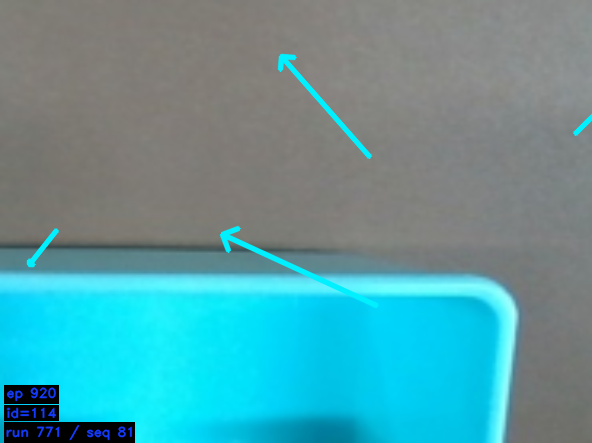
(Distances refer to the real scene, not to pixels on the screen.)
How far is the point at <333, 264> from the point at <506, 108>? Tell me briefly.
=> Best guess: 2.7 in.
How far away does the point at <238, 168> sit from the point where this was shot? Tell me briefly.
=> 8.1 in, roughly.
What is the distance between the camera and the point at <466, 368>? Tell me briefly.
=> Around 6.2 in.
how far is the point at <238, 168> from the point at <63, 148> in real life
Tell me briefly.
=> About 1.6 in.
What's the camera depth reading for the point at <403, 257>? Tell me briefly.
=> About 8.5 in.
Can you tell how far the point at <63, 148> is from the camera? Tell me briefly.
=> Estimated at 7.8 in.
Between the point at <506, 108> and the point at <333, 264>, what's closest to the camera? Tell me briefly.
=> The point at <333, 264>.
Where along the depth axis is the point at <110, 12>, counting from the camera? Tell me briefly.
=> About 7.8 in.
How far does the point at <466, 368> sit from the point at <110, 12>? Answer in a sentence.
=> The distance is about 4.4 in.
